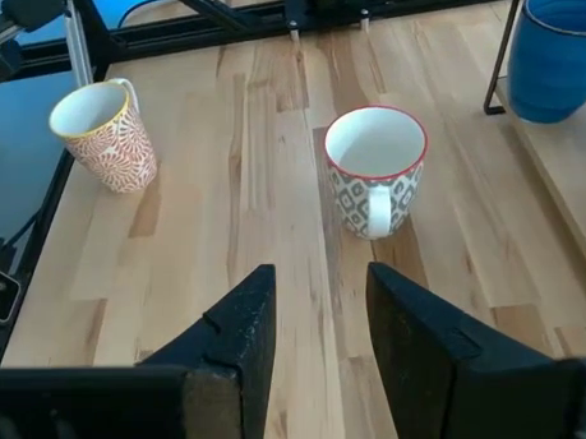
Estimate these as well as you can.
(1) What's the depth to the orange-patterned mug seen at (x=110, y=109)? Use a full sentence.
Solution: Along the camera's viewing axis, the orange-patterned mug seen at (x=110, y=109) is 455 mm out.
(2) What gripper opening do I need for the orange-patterned mug seen at (x=110, y=109)? Tell me briefly.
Solution: The orange-patterned mug seen at (x=110, y=109) is roughly 78 mm across.
(3) How far do you reckon the orange-patterned mug seen at (x=110, y=109) is from the grey-patterned white mug seen at (x=375, y=141)? Use a full sentence.
Solution: The actual distance between the orange-patterned mug seen at (x=110, y=109) and the grey-patterned white mug seen at (x=375, y=141) is close to 290 mm.
(4) Check whether the grey-patterned white mug seen at (x=375, y=141) measures more than 90 mm from side to side. Yes or no?
Solution: no
(5) The orange-patterned mug seen at (x=110, y=109) — real length? Use a full sentence.
Solution: The true length of the orange-patterned mug seen at (x=110, y=109), not its pixel size, is 122 mm.
